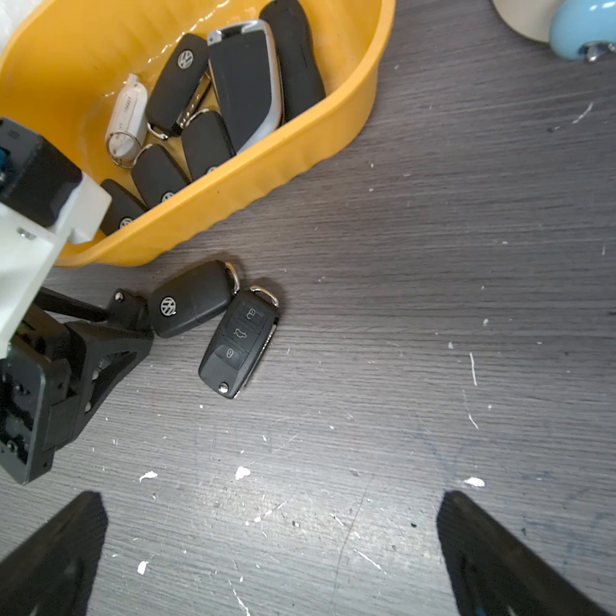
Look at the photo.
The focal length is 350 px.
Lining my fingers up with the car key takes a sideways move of 0.062 m to the left.
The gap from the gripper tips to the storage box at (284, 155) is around 0.153 m.
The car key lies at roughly 0.231 m from the camera.
